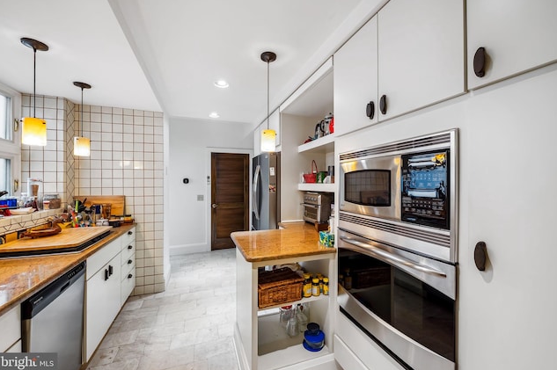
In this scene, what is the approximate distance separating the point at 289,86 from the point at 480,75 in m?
1.70

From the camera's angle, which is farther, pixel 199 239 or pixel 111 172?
pixel 199 239

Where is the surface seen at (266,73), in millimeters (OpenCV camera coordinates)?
(-115, -1029, 2092)

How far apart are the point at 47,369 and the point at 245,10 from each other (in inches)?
89.0

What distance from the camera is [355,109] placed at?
4.53 feet

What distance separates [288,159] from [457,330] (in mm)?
2002

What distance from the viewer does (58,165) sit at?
2.38 meters

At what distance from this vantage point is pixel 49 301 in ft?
4.03

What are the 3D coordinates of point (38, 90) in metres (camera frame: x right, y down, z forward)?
(-2.35, -0.92, 2.21)

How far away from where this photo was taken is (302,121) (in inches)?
105

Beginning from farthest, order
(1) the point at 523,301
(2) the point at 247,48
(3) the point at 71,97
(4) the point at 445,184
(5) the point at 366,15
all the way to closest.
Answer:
(3) the point at 71,97, (2) the point at 247,48, (5) the point at 366,15, (4) the point at 445,184, (1) the point at 523,301

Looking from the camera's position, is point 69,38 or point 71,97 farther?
point 71,97

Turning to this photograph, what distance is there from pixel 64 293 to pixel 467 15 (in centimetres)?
240

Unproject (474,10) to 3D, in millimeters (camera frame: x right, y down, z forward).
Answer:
(673, -598, 782)

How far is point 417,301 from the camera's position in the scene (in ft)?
3.29

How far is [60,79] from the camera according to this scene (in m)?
2.00

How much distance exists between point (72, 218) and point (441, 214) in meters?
3.12

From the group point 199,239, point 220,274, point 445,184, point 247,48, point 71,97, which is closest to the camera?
point 445,184

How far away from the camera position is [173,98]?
2739mm

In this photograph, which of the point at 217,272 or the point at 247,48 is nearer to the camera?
the point at 247,48

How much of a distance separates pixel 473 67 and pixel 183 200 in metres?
4.48

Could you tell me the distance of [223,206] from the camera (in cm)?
469

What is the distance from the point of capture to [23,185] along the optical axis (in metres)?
2.26
